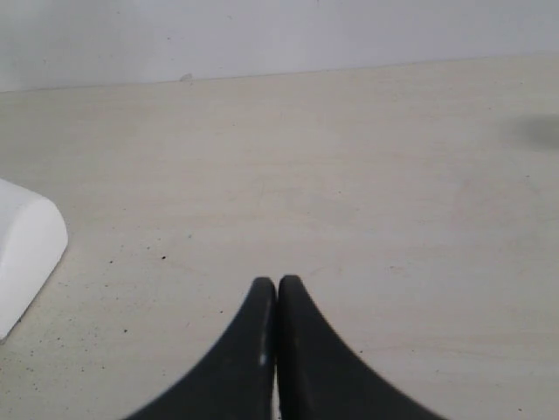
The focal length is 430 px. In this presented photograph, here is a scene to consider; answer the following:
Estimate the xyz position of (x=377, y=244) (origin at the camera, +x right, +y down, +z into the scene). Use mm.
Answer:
(83, 44, 361)

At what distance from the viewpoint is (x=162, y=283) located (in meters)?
0.35

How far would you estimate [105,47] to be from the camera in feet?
2.16

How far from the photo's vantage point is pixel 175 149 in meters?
0.52

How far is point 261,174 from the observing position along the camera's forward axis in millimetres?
461

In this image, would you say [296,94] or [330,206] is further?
[296,94]

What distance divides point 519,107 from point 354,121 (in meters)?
0.19

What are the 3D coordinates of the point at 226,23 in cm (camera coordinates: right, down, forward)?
(-7.4, -24.0, 61.6)

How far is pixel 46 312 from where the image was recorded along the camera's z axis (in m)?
0.34

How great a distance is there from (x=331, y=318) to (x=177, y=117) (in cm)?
38.3

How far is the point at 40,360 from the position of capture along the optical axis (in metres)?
0.31

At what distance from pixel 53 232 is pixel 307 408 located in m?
0.37

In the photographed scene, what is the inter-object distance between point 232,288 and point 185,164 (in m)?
0.20

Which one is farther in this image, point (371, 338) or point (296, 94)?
point (296, 94)

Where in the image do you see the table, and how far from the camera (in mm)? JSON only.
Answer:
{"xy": [367, 175], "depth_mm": 439}

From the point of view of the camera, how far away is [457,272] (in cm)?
33.0

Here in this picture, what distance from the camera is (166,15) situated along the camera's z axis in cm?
61.7

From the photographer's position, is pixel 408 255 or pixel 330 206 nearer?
pixel 408 255
